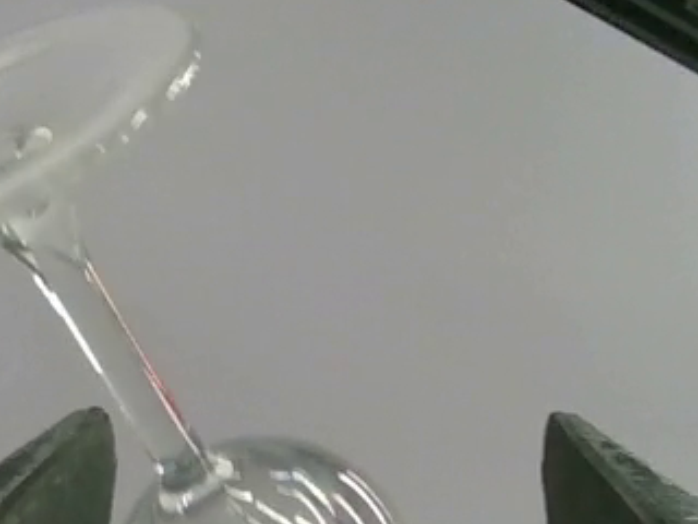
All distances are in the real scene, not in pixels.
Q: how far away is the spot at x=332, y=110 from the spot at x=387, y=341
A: 19.7 centimeters
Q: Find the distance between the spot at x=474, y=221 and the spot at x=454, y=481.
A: 20.6 centimeters
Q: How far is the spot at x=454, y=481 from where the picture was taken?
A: 71.6 centimeters
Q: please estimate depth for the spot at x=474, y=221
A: 75.9 centimeters
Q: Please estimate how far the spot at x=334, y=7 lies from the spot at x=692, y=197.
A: 33.1 centimeters
